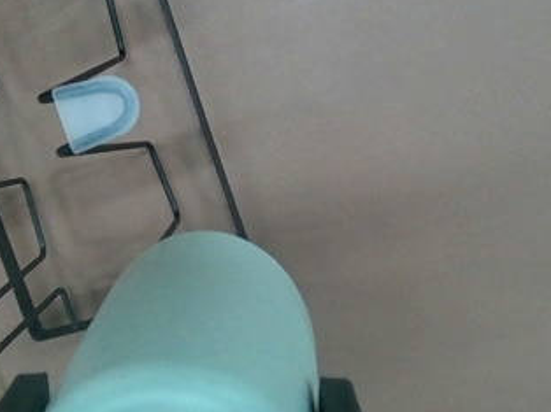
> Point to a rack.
(92, 114)
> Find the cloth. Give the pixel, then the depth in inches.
I can't find the cloth in this picture.
